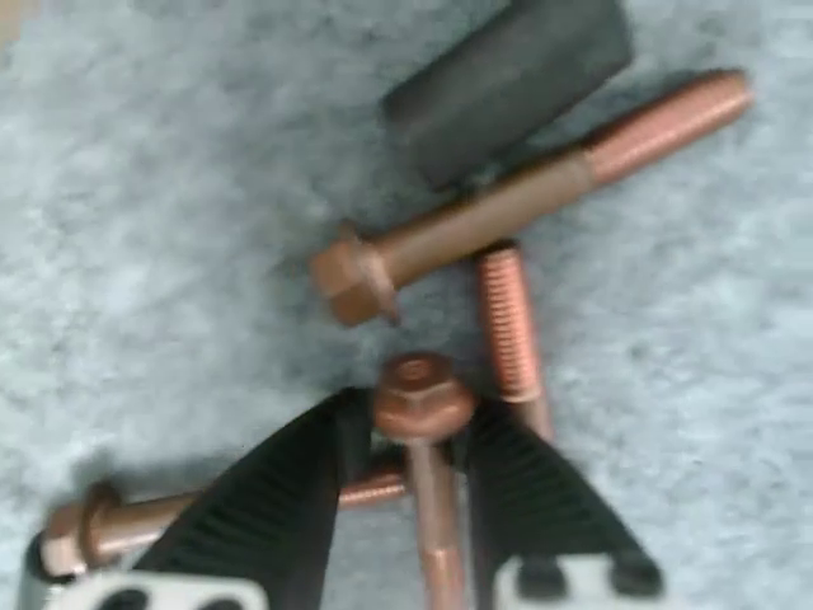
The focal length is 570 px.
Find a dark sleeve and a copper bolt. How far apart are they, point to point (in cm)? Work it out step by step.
Dark sleeve: at (508, 79), depth ≈ 8.1 cm
Copper bolt: at (432, 510), depth ≈ 11.8 cm
Offset in the image plane ≈ 7.4 cm
Depth offset = 11.8 - 8.1 = 3.7 cm
Distance = sqrt(offset in the image plane^2 + depth offset^2) = sqrt(7.4^2 + 3.7^2) = 8.3 cm
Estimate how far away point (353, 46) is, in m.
0.09
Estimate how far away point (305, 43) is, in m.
0.09
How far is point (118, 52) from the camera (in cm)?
9.3
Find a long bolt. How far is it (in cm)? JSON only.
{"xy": [508, 210], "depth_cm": 9.4}
